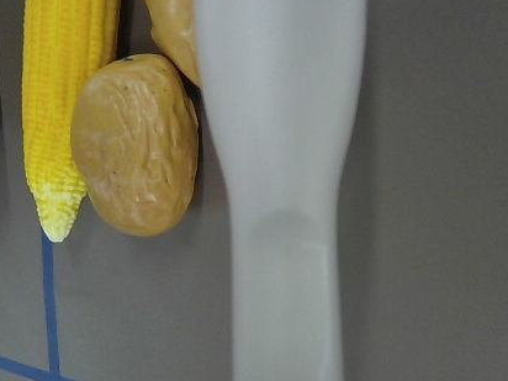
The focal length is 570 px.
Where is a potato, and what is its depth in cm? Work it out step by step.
Position in the image: (135, 136)
Edge pixels: (135, 56), (135, 234)
Apparent span = 234 − 56 = 178 px
Physical span ≈ 9.0 cm
Depth = focal length × physical span / apparent span = 570 × 9.0 / 178 = 28.8 cm
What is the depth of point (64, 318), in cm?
38.9
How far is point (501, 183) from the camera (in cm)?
24.3
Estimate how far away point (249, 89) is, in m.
0.13
